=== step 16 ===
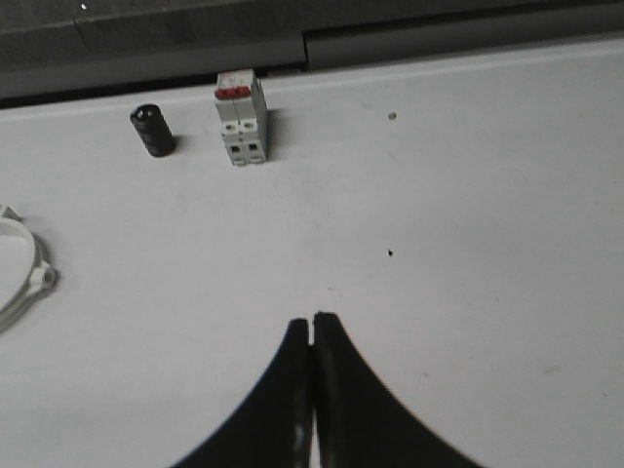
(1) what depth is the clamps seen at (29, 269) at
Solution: Roughly 40.8 centimetres
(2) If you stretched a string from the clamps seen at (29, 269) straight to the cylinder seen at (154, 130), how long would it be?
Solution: Roughly 17.0 centimetres
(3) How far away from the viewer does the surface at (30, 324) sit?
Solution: Roughly 39.9 centimetres
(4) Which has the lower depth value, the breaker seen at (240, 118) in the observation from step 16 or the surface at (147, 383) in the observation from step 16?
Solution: The surface at (147, 383) in the observation from step 16
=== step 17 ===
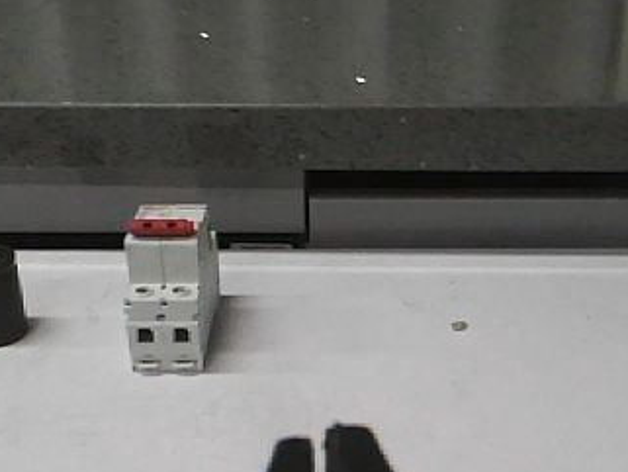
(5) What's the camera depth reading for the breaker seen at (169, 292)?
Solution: Roughly 46.2 centimetres
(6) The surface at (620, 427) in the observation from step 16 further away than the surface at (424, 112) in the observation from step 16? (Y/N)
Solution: N
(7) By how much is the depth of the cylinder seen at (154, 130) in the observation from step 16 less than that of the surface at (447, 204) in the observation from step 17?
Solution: 10.6 centimetres
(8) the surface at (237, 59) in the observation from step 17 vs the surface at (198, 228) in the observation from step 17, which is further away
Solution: The surface at (237, 59) in the observation from step 17
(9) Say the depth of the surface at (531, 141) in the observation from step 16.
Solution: Roughly 45.2 centimetres
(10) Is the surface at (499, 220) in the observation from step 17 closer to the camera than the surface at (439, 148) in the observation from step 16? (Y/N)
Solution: N
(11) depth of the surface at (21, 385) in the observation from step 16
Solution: Roughly 36.5 centimetres
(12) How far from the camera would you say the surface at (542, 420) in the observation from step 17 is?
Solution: Roughly 43.8 centimetres
